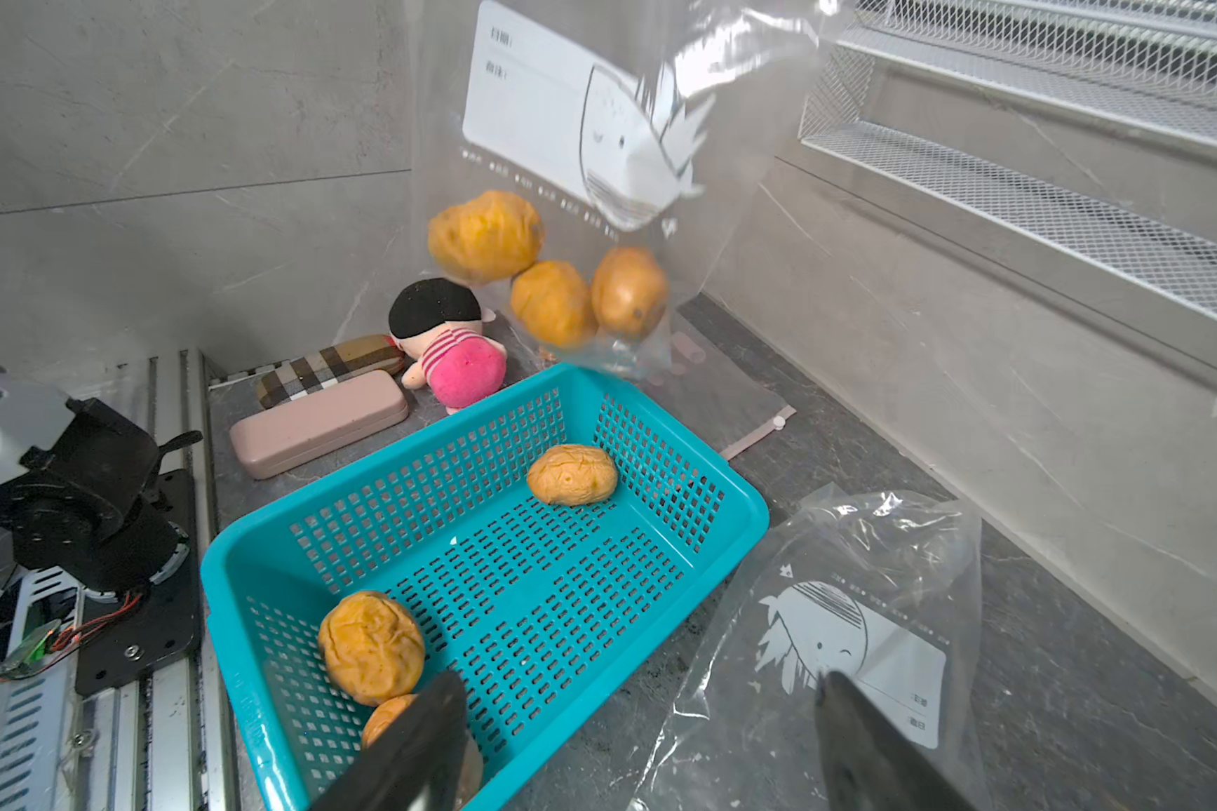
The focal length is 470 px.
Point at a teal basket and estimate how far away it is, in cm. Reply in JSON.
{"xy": [524, 584], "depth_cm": 43.6}
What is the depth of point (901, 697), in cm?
38.3
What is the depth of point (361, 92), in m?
0.562
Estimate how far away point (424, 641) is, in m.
0.363
